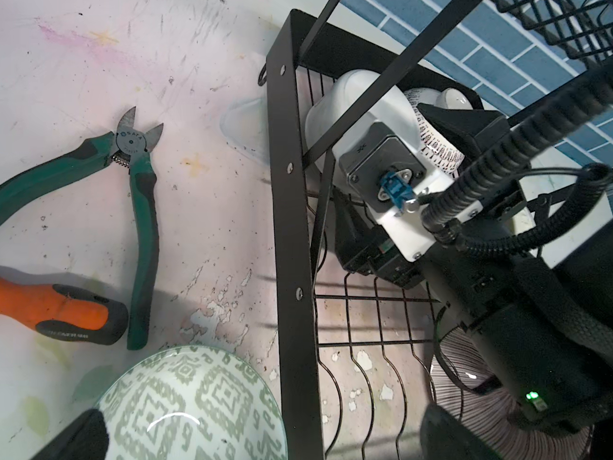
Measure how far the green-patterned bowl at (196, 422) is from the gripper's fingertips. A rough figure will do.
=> Roughly 16 centimetres.
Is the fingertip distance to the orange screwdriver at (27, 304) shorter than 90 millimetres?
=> No.
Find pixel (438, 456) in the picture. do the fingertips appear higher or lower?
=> Higher.
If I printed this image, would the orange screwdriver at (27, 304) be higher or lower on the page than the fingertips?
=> Higher.
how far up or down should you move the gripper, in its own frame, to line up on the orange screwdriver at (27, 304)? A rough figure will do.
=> Down: 3 centimetres.
